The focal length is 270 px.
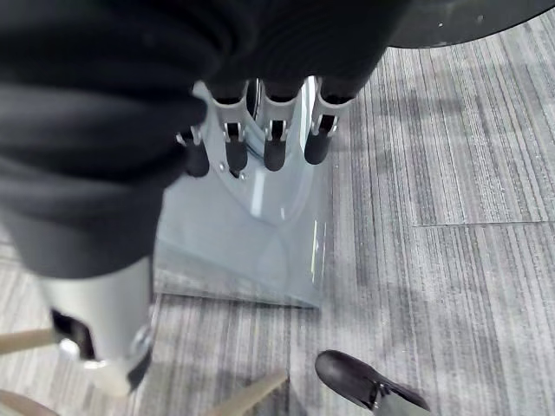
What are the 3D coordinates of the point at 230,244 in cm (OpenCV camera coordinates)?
(-3.6, 1.9, 23.5)

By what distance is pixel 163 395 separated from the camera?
603 millimetres

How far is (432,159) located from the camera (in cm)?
54.1

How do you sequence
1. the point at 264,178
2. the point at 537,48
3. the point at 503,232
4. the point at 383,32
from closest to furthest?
the point at 383,32 < the point at 264,178 < the point at 503,232 < the point at 537,48

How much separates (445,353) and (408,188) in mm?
297

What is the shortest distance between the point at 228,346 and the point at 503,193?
1.975ft

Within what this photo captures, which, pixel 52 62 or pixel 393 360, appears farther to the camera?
pixel 393 360

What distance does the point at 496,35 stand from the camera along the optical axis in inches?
23.25

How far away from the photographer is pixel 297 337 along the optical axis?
53.4cm

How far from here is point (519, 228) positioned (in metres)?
0.46

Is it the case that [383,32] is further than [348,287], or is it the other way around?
[348,287]

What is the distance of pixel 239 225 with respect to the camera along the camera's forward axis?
0.24 meters

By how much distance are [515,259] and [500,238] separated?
1.53 inches

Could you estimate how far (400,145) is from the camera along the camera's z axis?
57.4cm

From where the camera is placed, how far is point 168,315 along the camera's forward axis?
0.66 m

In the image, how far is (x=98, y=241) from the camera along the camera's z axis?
2.50 inches

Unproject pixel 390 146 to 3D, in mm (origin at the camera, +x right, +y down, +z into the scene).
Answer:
(255, -164, 581)

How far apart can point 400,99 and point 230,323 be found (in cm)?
62.8

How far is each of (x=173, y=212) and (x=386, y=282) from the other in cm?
43.9

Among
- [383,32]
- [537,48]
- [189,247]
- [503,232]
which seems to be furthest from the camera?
[537,48]

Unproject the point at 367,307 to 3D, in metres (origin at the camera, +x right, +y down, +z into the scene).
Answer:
(0.176, 0.154, 0.500)

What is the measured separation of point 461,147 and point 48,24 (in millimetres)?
647

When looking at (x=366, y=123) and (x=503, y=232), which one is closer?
(x=503, y=232)
